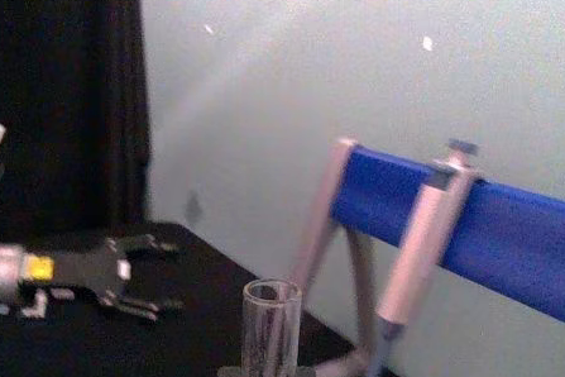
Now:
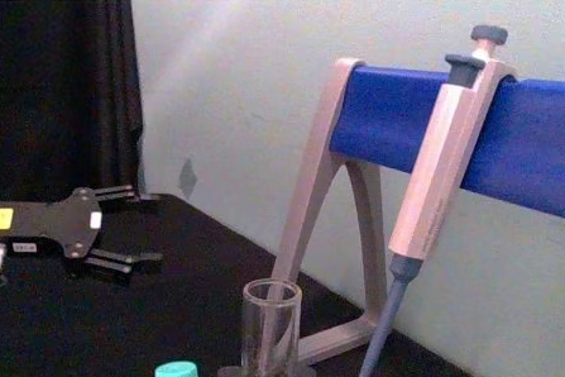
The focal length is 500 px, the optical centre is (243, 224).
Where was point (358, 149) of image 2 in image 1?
[355, 221]
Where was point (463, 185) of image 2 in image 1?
[441, 264]
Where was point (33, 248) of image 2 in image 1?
[70, 295]
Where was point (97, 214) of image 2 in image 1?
[126, 265]
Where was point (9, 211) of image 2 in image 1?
[50, 262]
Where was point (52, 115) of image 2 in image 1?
[66, 147]
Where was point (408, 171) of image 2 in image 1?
[396, 245]
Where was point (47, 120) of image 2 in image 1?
[61, 152]
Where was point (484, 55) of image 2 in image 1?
[458, 164]
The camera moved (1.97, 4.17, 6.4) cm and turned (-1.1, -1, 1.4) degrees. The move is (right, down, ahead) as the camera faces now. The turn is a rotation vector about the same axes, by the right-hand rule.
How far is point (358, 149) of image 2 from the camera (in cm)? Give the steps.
In image 1: (355, 221)
Lens distortion: small
With the camera's turn undone = (355, 221) rotated by (1.1, 1, -1.4) degrees = (364, 209)
Shift in y = 209 - 149 = 60 px
Pixels from centre = 209 - 224 = -15 px
Depth = (focal length · move down - pixels from centre · move ahead) / shift = (500 · 4.17 - (-15) · 6.4) / 60 = (2085 - (-96)) / 60 = 2181 / 60 = 36.4 cm
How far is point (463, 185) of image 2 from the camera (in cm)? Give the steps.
In image 1: (441, 264)
Lens distortion: small
With the camera's turn undone = (441, 264) rotated by (1.1, 1, -1.4) degrees = (452, 250)
Shift in y = 250 - 185 = 65 px
Pixels from centre = 250 - 224 = 26 px
Depth = (focal length · move down - pixels from centre · move ahead) / shift = (500 · 4.17 - 26 · 6.4) / 65 = (2085 - 166.4) / 65 = 1918.6 / 65 = 29.5 cm
